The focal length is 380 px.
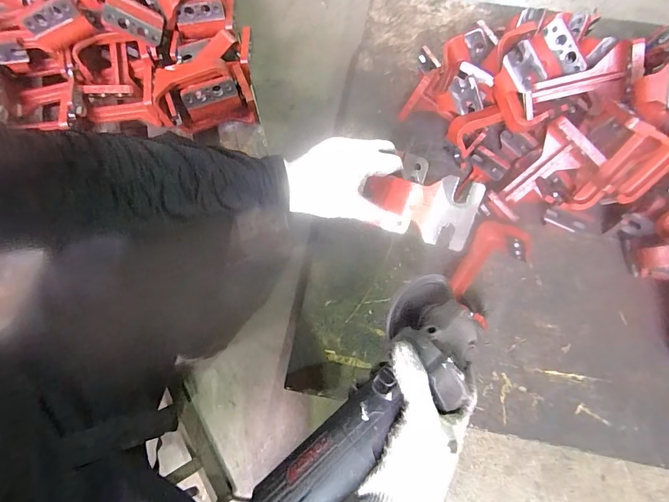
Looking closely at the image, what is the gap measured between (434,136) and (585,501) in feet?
2.502

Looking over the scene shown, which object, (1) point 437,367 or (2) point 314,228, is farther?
(2) point 314,228

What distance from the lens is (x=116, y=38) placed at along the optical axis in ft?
2.611

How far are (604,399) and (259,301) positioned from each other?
659mm

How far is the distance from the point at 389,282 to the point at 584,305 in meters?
0.367

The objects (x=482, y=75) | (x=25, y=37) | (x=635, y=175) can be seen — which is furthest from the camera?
(x=25, y=37)

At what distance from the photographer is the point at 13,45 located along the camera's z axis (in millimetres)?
783

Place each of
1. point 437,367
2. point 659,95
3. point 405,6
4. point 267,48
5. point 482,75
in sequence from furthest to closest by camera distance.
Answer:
point 267,48 > point 405,6 > point 482,75 > point 659,95 > point 437,367

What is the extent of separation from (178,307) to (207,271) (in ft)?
0.309

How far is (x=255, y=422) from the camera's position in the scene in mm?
734

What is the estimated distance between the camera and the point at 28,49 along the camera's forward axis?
2.618 ft

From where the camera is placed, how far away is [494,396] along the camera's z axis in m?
0.644

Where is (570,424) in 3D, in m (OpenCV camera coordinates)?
(0.396, 0.291, 0.631)

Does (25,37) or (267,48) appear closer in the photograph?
(25,37)

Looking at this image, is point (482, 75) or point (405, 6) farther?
point (405, 6)

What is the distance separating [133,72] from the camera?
873mm

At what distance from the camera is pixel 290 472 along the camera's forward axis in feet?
1.020

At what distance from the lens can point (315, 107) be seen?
0.972 meters

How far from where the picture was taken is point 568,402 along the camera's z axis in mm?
644

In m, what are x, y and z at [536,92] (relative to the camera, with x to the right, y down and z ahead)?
(0.376, -0.295, 0.702)

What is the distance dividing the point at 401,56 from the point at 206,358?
2.659ft

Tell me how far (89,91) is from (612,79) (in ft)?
3.283

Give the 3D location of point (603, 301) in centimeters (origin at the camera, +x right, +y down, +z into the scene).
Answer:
(50.2, 9.5, 70.3)
